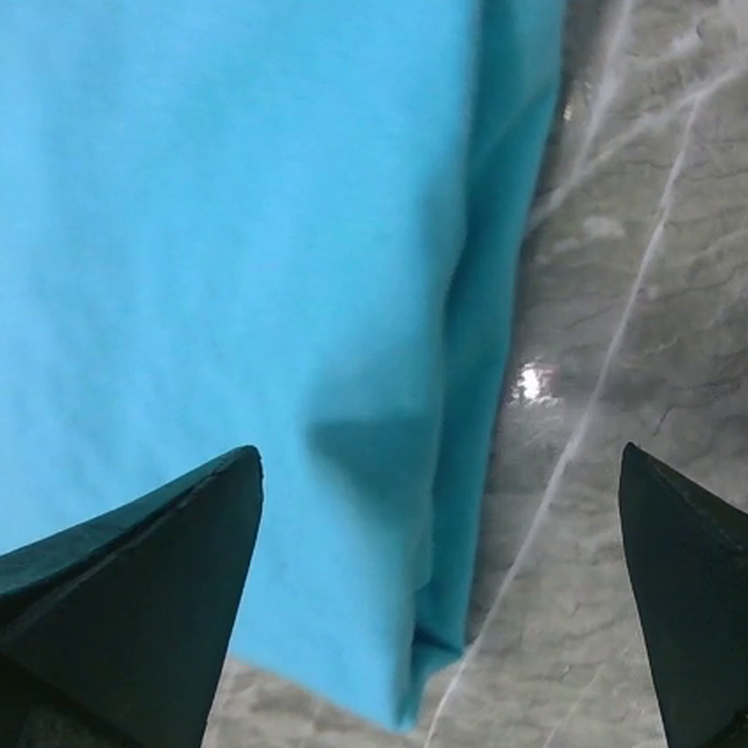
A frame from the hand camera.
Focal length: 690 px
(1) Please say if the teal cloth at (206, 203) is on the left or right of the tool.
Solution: left
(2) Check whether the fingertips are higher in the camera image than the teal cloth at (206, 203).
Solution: no
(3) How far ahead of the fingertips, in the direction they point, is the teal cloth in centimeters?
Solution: 5.1 cm
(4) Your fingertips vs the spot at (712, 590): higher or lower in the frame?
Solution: higher
